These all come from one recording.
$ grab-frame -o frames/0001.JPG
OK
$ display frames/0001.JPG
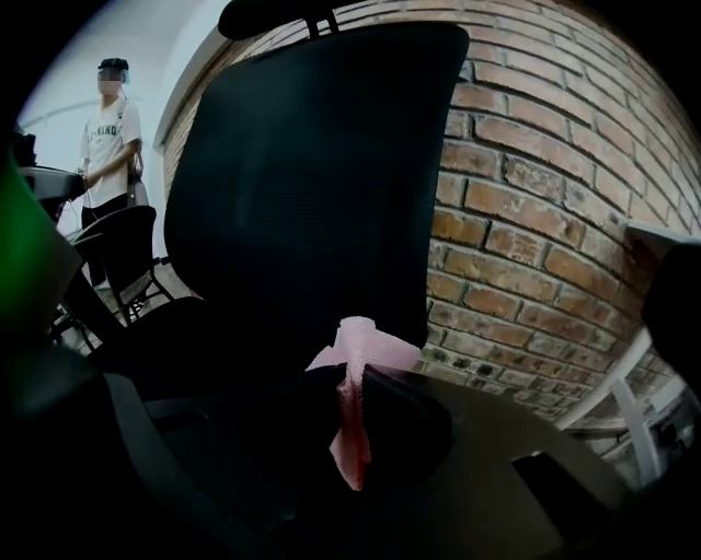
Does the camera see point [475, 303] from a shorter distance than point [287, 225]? No
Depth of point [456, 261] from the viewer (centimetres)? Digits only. 27.8
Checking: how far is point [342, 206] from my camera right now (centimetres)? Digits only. 16.2
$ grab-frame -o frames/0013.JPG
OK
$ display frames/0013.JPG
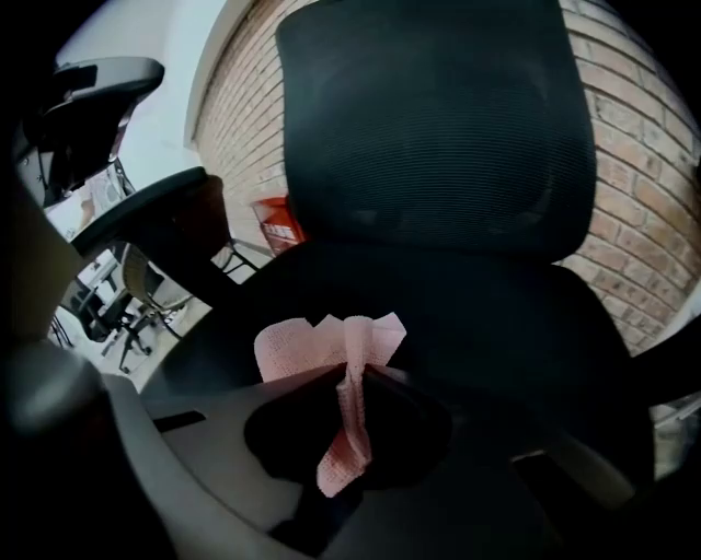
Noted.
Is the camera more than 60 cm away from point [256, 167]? Yes
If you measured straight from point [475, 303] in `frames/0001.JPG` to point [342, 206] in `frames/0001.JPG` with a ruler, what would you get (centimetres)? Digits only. 30.7
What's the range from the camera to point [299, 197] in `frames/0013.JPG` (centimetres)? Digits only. 27.0
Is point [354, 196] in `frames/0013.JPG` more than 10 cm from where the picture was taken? Yes
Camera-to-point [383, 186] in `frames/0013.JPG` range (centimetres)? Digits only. 21.4
